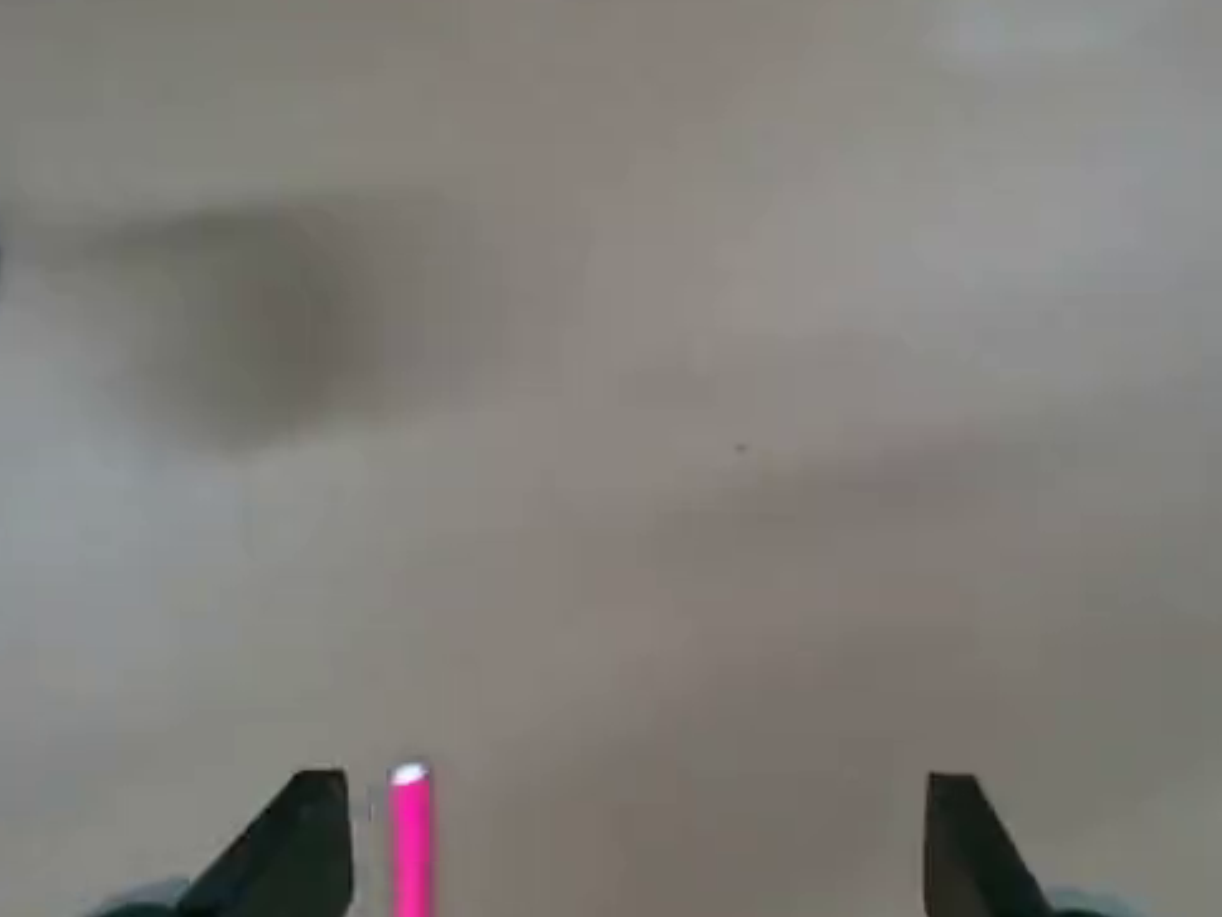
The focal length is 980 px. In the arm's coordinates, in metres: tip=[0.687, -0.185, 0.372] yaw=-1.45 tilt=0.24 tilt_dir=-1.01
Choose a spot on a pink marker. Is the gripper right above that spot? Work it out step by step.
Pink marker: pixel (407, 784)
Going straight down, the gripper lands at: (540, 549)
Gap right in the image ≈ -0.069 m
Gap up in the image ≈ -0.119 m
Image right, in the arm's axes = (cos(yaw), sin(yaw)) = (cos(-1.45), sin(-1.45)) = (0.121, -0.993)
Image up, in the arm's axes = (-sin(yaw), cos(yaw)) = (0.993, 0.121)
Move = gap right × image right + gap up × image up = -0.069 × (0.121, -0.993) + (-0.119) × (0.993, 0.121) = (-0.127, 0.054) m
Target = tip + move = (0.687, -0.185) + (-0.127, 0.054) = (0.560, -0.131) m
Length of the move = √((-0.127)² + 0.054²) = 0.138 m
Lined up (within 0.02 m)? 0.138 ≥ 0.02, so no
